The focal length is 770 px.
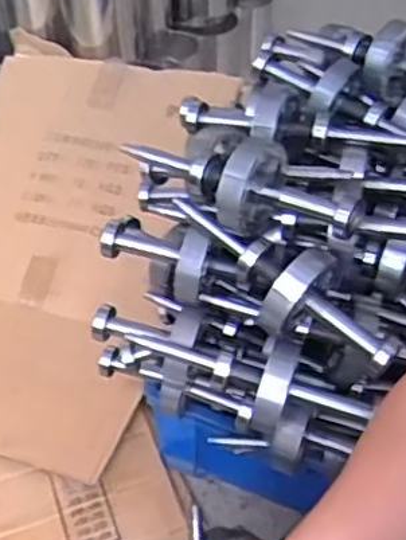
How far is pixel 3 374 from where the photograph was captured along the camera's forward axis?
3.324 ft

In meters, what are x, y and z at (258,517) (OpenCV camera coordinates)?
(0.066, 0.293, 0.917)

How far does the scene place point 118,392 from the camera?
38.73 inches

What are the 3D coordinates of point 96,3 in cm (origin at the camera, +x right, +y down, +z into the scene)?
(-17.3, -43.1, 123.0)

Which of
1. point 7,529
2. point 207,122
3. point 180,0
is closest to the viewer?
point 207,122

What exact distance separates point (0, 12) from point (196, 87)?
0.410 meters

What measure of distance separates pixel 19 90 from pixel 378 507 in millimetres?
968

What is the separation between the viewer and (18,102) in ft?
4.086

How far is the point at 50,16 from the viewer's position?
1309 mm

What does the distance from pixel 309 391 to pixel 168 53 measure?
3.247 feet

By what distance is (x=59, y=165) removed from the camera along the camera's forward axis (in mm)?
1186

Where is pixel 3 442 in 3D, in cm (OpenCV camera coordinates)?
(-24.6, 21.2, 94.7)

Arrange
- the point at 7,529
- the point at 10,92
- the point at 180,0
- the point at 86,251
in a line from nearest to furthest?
the point at 7,529 < the point at 86,251 < the point at 10,92 < the point at 180,0

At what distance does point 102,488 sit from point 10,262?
38.6cm

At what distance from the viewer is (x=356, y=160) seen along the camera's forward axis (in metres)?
0.692

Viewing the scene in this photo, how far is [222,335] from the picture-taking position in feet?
2.382

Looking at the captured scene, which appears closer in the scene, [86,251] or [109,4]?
[86,251]

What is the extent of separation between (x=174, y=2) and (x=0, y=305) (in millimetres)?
698

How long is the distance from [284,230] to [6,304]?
591 millimetres

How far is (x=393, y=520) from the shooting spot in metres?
0.515

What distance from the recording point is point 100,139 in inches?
46.87

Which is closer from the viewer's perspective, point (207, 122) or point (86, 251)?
point (207, 122)

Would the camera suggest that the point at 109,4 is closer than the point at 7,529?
No
